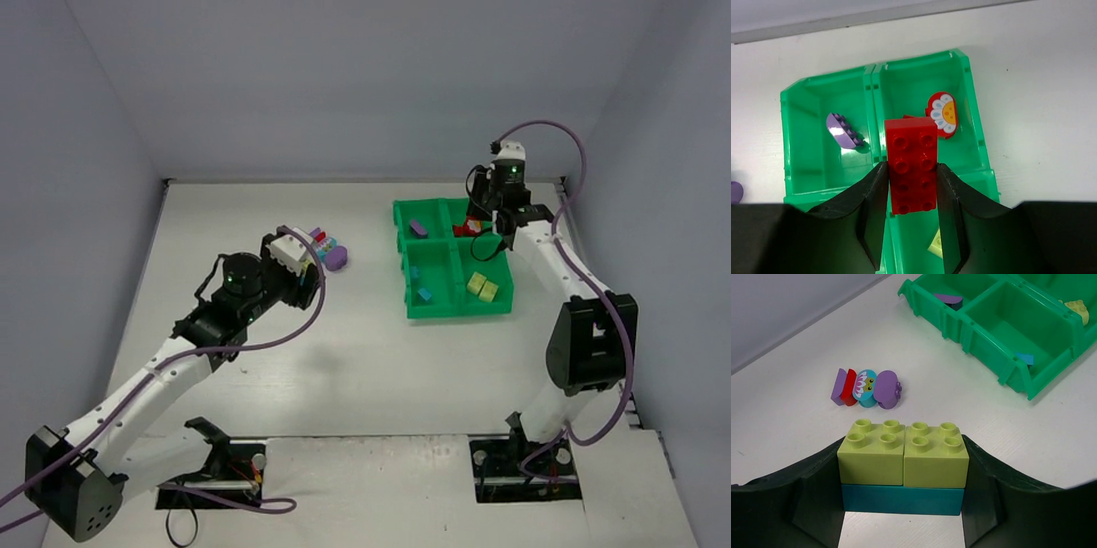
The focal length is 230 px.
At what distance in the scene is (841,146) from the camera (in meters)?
0.31

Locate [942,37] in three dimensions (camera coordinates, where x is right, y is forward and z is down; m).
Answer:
(0.049, 0.359, -0.158)

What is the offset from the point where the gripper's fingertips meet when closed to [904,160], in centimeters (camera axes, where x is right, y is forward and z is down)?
(-0.5, -1.1, -0.6)

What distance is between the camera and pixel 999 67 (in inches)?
13.45

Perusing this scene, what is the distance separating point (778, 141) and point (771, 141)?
1.3 centimetres

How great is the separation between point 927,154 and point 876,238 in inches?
2.32

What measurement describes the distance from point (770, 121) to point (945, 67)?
29.3 cm

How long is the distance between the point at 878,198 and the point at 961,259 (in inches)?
1.99

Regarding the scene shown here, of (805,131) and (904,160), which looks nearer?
(904,160)

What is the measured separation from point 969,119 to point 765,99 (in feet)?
1.10

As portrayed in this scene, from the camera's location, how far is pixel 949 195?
89mm

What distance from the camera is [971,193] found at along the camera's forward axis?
91 millimetres

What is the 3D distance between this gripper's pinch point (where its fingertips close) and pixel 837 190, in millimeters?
142

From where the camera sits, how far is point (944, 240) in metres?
0.10

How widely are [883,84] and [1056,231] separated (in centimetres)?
28.4

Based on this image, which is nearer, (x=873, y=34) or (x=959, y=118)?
(x=959, y=118)

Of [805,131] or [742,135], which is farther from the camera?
[742,135]

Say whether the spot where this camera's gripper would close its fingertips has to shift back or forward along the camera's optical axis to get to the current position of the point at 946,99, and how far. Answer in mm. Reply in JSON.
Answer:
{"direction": "forward", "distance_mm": 159}

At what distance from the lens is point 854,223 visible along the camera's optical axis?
0.07m

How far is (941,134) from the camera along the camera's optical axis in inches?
11.89

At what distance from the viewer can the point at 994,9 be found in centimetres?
35.8

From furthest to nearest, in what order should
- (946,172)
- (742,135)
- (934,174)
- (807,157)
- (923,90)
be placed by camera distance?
(742,135) → (923,90) → (807,157) → (934,174) → (946,172)

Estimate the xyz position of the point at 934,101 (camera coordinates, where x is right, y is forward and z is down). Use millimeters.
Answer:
(31, 310, -48)

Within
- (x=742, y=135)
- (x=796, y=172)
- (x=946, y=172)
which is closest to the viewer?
(x=946, y=172)

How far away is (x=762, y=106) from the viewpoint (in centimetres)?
37.3

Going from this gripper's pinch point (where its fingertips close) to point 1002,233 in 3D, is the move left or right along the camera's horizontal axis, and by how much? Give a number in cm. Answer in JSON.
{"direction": "right", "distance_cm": 1.7}

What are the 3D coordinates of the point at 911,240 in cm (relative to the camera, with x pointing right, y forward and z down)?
(-0.1, 28.9, 13.5)
